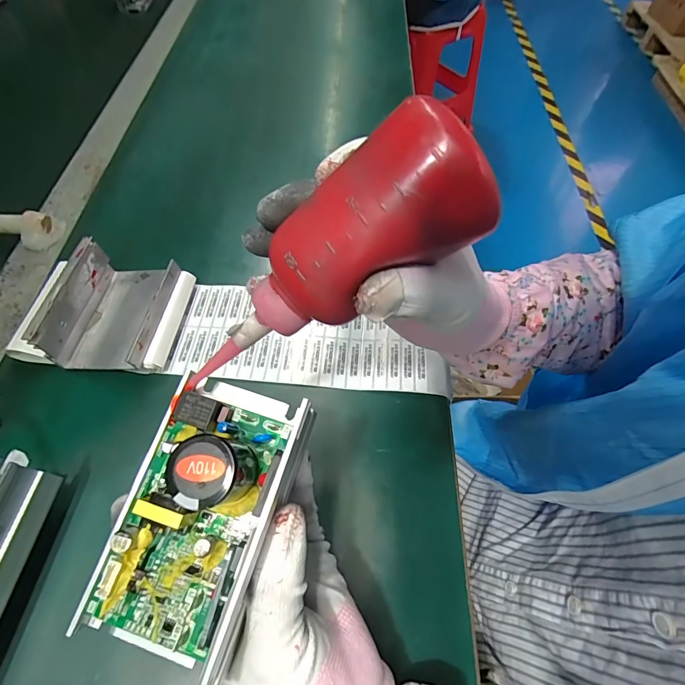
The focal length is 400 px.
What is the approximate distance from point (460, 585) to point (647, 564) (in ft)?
0.380

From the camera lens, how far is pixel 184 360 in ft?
1.215

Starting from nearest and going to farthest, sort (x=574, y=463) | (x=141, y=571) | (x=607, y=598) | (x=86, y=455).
(x=141, y=571) < (x=607, y=598) < (x=574, y=463) < (x=86, y=455)

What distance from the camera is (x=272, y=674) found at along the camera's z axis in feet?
0.566

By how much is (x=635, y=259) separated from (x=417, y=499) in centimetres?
24.1

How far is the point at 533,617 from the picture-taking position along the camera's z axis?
0.300 metres

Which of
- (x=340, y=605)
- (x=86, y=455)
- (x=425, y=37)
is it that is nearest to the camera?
(x=340, y=605)

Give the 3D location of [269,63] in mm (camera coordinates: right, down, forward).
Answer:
(-138, -529, 764)

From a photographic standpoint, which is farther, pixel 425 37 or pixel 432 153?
pixel 425 37

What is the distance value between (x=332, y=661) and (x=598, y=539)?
200mm

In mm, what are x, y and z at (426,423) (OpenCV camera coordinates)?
(71, 69, 342)

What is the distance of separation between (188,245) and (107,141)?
233 millimetres

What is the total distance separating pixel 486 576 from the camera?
0.364 meters

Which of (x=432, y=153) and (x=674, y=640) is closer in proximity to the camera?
(x=432, y=153)

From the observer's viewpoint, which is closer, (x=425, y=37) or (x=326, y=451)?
(x=326, y=451)

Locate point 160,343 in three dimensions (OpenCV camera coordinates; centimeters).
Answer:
(-16.1, 0.1, 35.6)

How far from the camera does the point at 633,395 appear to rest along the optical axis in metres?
0.229

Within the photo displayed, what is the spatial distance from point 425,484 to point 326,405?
0.102m

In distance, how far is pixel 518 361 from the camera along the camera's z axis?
274mm

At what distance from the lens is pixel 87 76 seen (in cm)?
69.0

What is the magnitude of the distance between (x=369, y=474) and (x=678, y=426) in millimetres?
199

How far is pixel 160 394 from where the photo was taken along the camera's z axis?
1.137 feet

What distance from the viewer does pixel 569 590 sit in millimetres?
279
